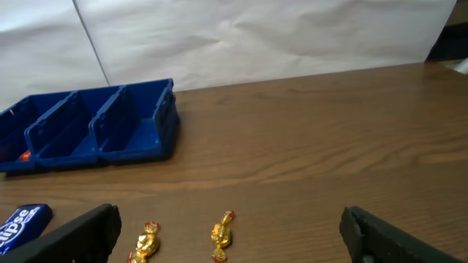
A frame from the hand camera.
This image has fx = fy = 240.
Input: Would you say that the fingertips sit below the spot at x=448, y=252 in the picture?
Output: No
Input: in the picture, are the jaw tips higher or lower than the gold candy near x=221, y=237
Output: Higher
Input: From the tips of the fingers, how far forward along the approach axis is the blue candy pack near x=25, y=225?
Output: Roughly 4.5 inches
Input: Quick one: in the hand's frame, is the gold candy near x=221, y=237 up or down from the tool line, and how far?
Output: Down 5.7 inches
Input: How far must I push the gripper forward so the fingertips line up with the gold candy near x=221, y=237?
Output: Roughly 3.9 inches
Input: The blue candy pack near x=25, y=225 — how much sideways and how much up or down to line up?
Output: Left 9.6 inches and down 6.0 inches
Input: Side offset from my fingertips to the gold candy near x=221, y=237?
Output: Left 0.5 inches
